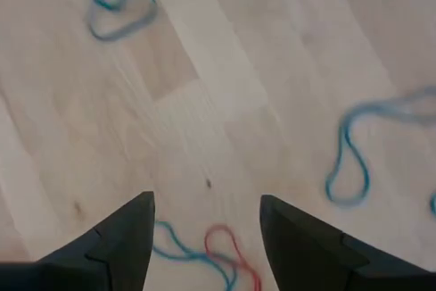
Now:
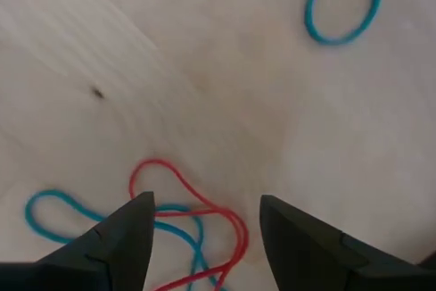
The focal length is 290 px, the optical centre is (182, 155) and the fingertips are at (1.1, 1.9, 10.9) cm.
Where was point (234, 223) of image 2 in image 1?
[255, 280]
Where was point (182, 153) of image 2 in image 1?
[239, 227]
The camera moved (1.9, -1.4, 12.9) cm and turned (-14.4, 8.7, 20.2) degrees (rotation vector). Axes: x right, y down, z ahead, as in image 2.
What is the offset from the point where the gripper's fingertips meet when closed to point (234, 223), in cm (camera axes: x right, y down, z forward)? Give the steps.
Match in image 1: (255, 280)
Lens distortion: small
Without the rotation = (255, 280) rotated by (14.4, -8.7, -20.2) degrees = (230, 177)
Shift in y = 177 - 223 = -46 px
Pixels from centre = 177 - 155 = 22 px
Depth = (focal length × move down - pixels from centre × move ahead) / shift = (290 × (-1.4) - 22 × 12.9) / (-46) = (-406 - 283.8) / (-46) = -689.8 / (-46) = 15.0 cm
Right of the camera = (x - centre x) × depth / focal length = (234 - 182) × 15.0 / 290 = 2.7 cm
Down from the camera = (y - centre y) × depth / focal length = (223 - 155) × 15.0 / 290 = 3.5 cm
From the fingertips = (right, down, depth) - fingertips = (2.7, 3.5, 15.0) - (1.1, 1.9, 10.9) = (1.6, 1.6, 4.1) cm
If I closed now, would that point be between the fingertips? no
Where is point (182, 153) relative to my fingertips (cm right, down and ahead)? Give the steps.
Match in image 1: (239, 227)
Lens distortion: small
Without the rotation = (239, 227) rotated by (14.4, -8.7, -20.2) degrees = (202, 138)
Shift in x = 202 - 182 = 20 px
Pixels from centre = 202 - 182 = 20 px
Depth = (focal length × move right - pixels from centre × move ahead) / shift = (290 × 1.9 - 20 × 12.9) / 20 = (551 - 258) / 20 = 293 / 20 = 14.7 cm
Right of the camera = (x - centre x) × depth / focal length = (182 - 182) × 14.7 / 290 = 0.0 cm
Down from the camera = (y - centre y) × depth / focal length = (153 - 155) × 14.7 / 290 = -0.1 cm
From the fingertips = (right, down, depth) - fingertips = (0.0, -0.1, 14.7) - (1.1, 1.9, 10.9) = (-1.1, -2.0, 3.8) cm
If I closed now, would that point be between the fingertips? no
